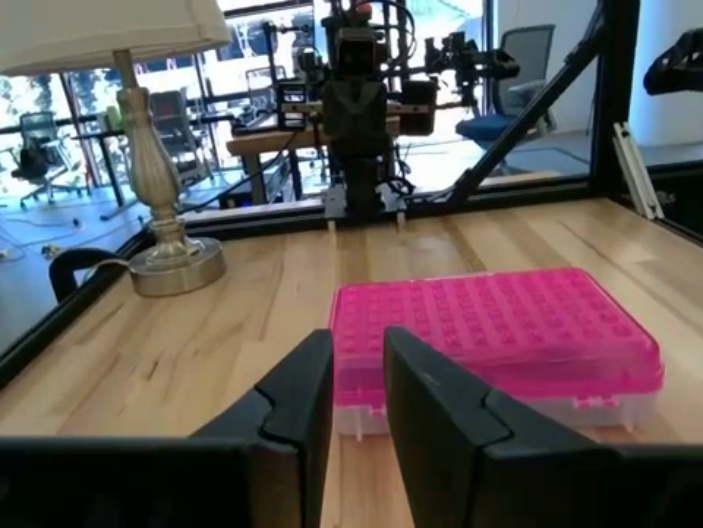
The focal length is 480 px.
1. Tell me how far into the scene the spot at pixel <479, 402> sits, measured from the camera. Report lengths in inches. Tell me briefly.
Seen from the camera, the spot at pixel <479, 402> lies at a depth of 2.8 in.
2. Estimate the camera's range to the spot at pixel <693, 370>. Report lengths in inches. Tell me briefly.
The camera sees the spot at pixel <693, 370> at a depth of 14.3 in.
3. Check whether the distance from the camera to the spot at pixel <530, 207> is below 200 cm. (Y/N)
Y
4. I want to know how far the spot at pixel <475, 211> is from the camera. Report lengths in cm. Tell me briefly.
The z-distance from the camera to the spot at pixel <475, 211> is 75.5 cm.
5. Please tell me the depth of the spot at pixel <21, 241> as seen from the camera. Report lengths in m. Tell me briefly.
In this image, the depth of the spot at pixel <21, 241> is roughly 3.599 m.
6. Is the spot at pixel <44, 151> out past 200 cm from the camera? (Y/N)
Y
